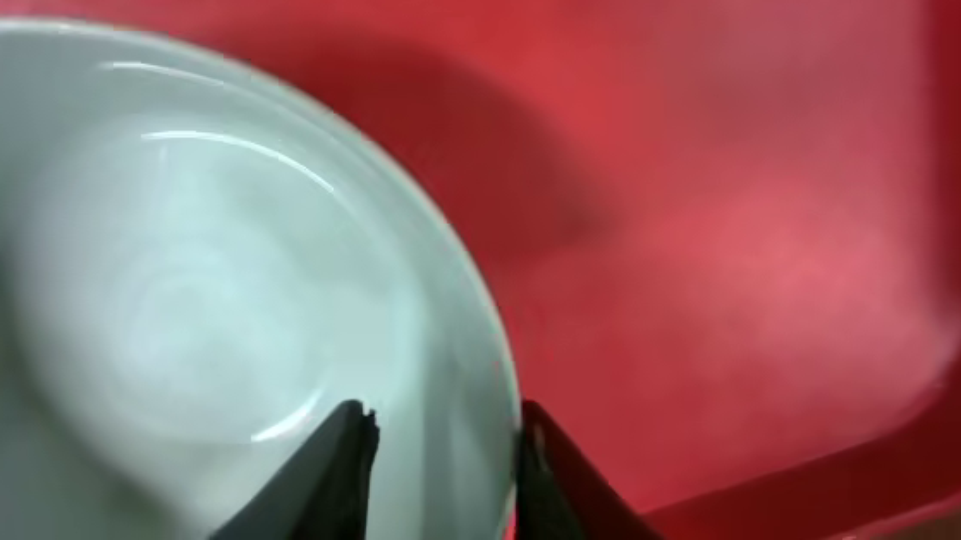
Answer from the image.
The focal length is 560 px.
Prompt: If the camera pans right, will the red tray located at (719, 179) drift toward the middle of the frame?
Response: yes

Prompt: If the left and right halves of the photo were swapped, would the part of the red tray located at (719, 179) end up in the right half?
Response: no

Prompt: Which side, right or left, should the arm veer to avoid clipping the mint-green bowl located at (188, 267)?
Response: right

